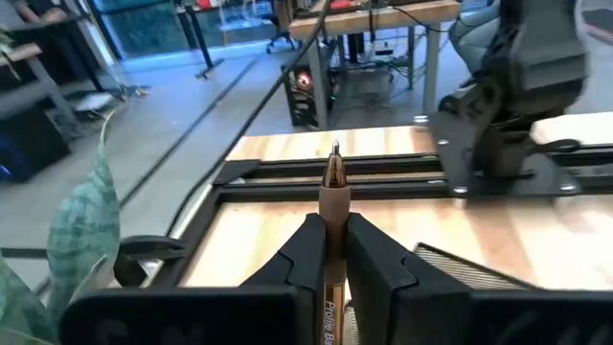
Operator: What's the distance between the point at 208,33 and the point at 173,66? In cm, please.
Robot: approx. 87 centimeters
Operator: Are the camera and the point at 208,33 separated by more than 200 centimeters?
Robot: yes
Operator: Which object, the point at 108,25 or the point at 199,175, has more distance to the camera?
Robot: the point at 108,25
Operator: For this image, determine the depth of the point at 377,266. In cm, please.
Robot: approx. 7 centimeters
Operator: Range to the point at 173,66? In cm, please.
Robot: approx. 508 centimeters
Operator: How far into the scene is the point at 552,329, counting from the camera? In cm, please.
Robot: approx. 4 centimeters
